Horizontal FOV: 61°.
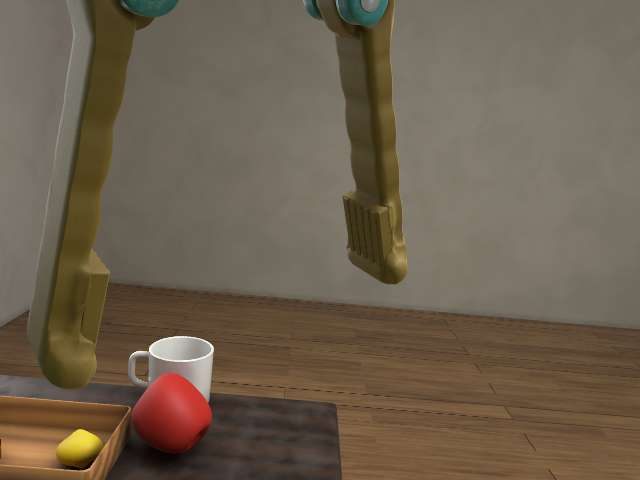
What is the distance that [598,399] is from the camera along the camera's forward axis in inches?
123.18

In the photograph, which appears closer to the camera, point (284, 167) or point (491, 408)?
point (491, 408)

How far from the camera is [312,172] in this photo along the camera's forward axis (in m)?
4.274

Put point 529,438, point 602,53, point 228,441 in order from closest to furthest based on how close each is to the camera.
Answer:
point 228,441 < point 529,438 < point 602,53

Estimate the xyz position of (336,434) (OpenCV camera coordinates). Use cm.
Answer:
(2.7, 31.4, 86.9)

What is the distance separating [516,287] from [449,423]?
82.44 inches

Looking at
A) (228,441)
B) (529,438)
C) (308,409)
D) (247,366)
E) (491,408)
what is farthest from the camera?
(247,366)

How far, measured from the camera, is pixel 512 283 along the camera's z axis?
14.634 feet

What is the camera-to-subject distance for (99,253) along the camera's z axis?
4.388 m

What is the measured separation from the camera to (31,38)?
3.395 meters

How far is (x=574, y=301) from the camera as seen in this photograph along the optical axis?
14.744ft

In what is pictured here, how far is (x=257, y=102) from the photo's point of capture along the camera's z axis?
4168 millimetres

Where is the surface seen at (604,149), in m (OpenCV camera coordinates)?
(2.249, -0.715, 4.255)

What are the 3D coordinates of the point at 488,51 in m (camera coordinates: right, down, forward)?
(1.286, -1.438, 4.107)

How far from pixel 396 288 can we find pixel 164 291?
1892 mm

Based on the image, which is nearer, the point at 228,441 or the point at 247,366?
the point at 228,441

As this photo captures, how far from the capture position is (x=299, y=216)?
4341 millimetres

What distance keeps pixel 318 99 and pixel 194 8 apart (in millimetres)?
1140

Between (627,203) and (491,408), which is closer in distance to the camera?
(491,408)

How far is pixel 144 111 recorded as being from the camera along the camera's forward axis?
4.175 meters

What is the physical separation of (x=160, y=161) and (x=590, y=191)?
343.7 cm

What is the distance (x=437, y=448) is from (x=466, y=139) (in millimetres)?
2561

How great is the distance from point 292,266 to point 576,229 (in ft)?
7.649
